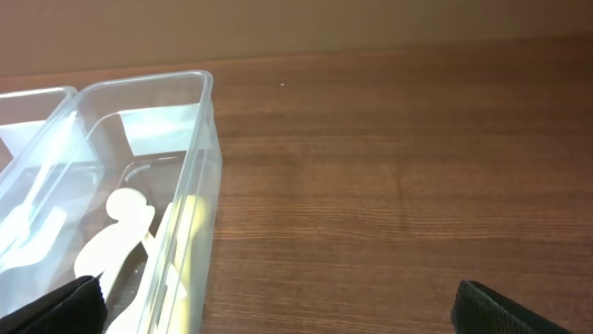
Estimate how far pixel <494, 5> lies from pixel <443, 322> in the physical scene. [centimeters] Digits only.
49.3
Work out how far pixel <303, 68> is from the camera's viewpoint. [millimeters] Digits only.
557
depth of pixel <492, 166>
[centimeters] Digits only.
35.8
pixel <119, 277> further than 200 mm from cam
Yes
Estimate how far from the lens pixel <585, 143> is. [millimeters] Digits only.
374
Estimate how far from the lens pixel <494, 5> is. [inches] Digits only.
21.3
